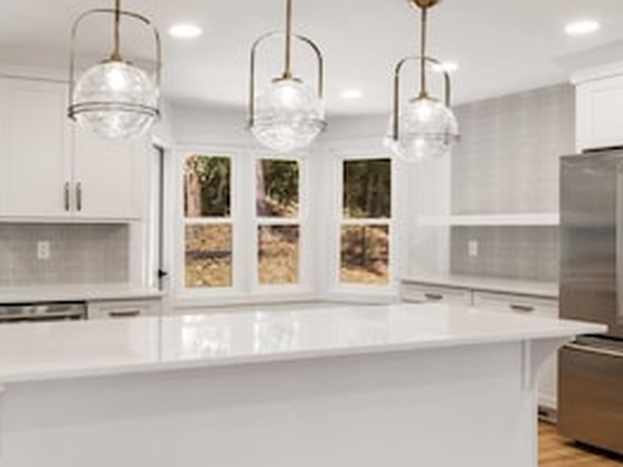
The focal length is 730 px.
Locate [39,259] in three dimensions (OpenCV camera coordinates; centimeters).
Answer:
(-178, 17, 453)

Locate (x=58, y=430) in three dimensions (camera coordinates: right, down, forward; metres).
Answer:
(-0.84, 0.65, 2.32)

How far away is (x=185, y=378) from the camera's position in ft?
8.39

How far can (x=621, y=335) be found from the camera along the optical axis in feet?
13.9

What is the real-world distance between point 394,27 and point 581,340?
82.2 inches

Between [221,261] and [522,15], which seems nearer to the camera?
[522,15]

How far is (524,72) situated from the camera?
5094mm

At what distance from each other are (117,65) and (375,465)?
1.87 m

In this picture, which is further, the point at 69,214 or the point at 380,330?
the point at 69,214

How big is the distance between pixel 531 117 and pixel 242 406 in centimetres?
381

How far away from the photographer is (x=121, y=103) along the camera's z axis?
2.44 metres

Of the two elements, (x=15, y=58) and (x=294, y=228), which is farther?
(x=294, y=228)

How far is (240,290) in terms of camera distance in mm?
6446

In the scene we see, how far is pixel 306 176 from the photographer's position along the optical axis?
267 inches

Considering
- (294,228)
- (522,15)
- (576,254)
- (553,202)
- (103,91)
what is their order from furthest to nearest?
(294,228) > (553,202) > (576,254) > (522,15) > (103,91)

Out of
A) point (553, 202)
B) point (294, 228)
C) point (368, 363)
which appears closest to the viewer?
point (368, 363)

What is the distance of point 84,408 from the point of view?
236 centimetres

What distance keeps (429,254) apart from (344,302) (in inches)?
34.8

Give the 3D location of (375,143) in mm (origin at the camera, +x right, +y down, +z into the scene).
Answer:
(536, -803, 6593)

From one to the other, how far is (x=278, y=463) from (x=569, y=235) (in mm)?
2490

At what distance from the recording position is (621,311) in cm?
421

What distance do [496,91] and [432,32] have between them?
1.89m

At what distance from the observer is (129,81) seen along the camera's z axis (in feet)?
8.07
